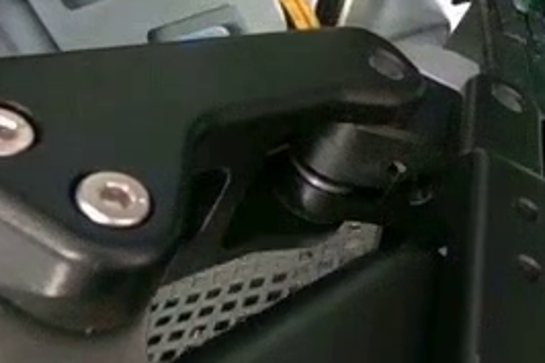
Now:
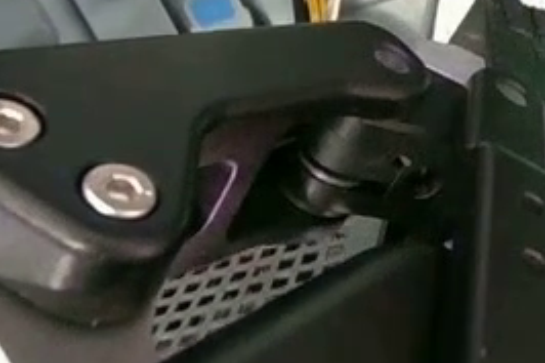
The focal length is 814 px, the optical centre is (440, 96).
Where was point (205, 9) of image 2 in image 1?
hidden
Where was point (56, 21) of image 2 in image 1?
hidden
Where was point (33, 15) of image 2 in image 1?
hidden
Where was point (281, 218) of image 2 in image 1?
on the gripper
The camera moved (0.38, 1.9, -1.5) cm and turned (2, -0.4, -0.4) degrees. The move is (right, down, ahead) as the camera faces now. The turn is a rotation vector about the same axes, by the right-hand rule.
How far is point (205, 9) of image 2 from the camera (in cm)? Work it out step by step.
In image 1: hidden, so can't triangulate
Depth by eye ≈ 22.4 cm
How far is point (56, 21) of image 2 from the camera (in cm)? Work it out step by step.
In image 1: hidden, so can't triangulate
Depth by eye ≈ 22.2 cm
